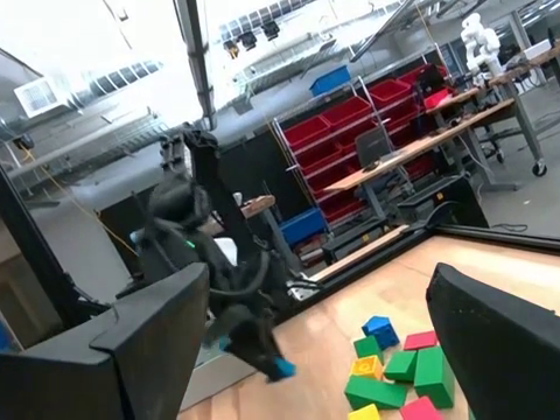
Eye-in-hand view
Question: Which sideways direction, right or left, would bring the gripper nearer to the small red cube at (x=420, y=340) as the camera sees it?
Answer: right

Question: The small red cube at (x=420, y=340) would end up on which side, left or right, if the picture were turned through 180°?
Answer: left

